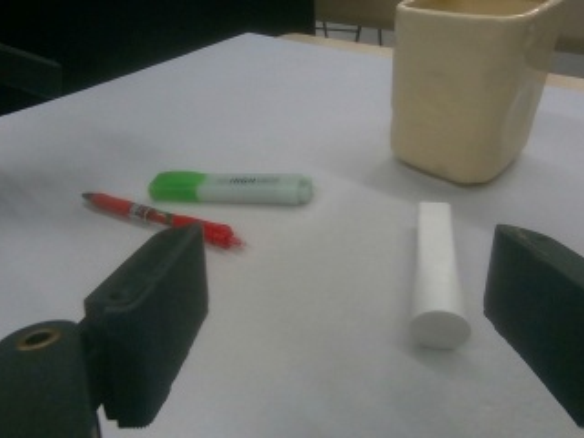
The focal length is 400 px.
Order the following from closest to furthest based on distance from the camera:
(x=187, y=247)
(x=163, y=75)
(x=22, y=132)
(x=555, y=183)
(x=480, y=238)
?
(x=187, y=247) → (x=480, y=238) → (x=555, y=183) → (x=22, y=132) → (x=163, y=75)

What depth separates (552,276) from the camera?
0.07 metres

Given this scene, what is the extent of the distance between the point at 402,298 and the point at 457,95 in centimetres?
13.1

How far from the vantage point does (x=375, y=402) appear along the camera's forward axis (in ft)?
0.54

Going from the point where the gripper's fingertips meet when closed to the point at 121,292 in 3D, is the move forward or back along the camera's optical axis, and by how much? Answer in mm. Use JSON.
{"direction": "back", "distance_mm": 41}

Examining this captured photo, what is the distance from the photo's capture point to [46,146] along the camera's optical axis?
0.39m

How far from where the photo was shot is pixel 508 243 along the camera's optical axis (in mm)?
81

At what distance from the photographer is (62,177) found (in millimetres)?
343

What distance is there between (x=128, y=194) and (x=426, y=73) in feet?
0.77

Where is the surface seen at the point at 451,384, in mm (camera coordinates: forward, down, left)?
(167, 71, -69)

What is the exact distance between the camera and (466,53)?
0.737 feet

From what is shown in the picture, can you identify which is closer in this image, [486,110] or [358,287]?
[358,287]

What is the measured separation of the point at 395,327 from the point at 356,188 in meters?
0.12

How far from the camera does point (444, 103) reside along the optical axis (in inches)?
9.81

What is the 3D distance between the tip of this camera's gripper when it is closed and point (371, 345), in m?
0.10

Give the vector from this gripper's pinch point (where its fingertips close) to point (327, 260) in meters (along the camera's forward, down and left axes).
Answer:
(0.123, 0.018, -0.007)

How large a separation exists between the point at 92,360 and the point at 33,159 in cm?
37.8

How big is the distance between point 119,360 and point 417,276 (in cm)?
15.3

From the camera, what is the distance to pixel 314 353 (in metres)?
0.19

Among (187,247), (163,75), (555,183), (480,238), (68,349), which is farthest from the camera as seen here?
(163,75)

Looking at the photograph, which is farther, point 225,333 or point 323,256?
point 323,256

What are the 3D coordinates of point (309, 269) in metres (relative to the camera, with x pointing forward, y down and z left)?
(0.230, 0.029, -0.010)

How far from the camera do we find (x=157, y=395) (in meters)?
0.07

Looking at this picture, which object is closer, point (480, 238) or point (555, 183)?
point (480, 238)

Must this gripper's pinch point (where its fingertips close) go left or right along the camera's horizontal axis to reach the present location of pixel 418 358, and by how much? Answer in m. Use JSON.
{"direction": "right", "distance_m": 0.044}

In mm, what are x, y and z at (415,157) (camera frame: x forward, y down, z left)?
(289, -45, -91)

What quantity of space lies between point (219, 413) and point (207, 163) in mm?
215
